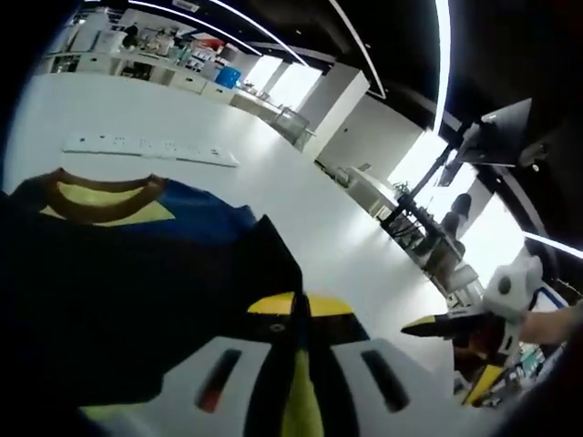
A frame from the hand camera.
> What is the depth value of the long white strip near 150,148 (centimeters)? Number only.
19.5
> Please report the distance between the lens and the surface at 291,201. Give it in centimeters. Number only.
33.2
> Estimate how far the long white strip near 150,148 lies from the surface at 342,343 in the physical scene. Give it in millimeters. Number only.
296
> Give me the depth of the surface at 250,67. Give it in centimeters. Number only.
515.6
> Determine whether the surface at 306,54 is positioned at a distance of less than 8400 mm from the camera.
yes
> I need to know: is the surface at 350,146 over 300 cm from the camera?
yes
